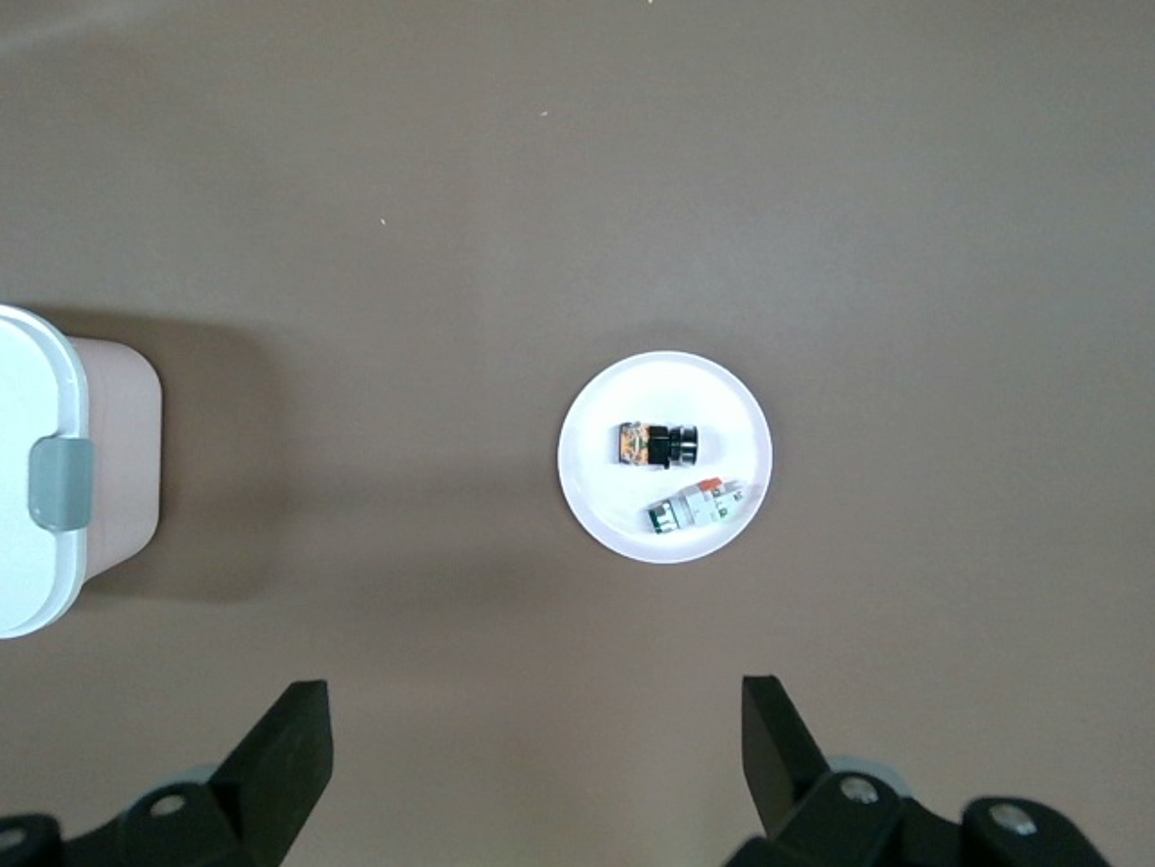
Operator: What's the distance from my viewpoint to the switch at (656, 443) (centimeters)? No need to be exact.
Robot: around 60 cm
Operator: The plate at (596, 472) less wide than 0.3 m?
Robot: yes
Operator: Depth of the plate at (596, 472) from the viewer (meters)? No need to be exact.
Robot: around 0.62 m
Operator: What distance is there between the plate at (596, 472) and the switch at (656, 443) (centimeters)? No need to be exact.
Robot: around 6 cm
